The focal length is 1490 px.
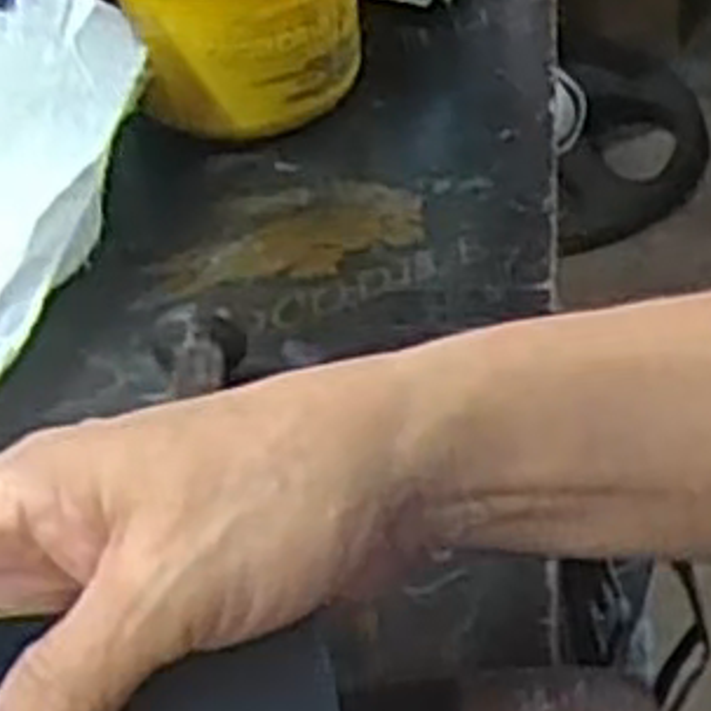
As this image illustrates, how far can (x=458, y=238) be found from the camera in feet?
1.728

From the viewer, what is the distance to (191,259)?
0.534 meters

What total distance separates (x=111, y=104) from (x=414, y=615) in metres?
0.210

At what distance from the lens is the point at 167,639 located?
0.310m

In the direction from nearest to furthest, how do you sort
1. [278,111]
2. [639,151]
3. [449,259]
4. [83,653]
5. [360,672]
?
[83,653] < [360,672] < [449,259] < [278,111] < [639,151]

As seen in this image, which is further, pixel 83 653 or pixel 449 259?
pixel 449 259

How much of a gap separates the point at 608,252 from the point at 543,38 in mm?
1012

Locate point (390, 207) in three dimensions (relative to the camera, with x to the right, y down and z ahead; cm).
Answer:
(1.3, -5.4, 54.6)

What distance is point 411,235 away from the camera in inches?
20.96

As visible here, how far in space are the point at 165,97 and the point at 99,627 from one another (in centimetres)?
29.7

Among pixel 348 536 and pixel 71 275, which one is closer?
pixel 348 536

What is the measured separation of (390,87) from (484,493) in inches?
11.98

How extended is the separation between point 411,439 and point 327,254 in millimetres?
210

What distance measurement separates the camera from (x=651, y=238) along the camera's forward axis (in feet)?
5.439

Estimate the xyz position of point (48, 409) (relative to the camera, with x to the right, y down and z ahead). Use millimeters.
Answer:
(-96, 16, 482)

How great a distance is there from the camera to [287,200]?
554 mm

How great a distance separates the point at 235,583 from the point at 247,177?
11.07 inches

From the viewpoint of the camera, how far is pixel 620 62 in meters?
1.955

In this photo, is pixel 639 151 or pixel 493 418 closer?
pixel 493 418

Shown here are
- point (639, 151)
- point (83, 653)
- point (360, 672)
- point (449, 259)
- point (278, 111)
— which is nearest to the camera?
point (83, 653)

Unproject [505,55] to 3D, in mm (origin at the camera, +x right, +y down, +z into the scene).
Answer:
(63, -126, 617)

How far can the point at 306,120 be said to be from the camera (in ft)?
1.902

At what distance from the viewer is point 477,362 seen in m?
0.334
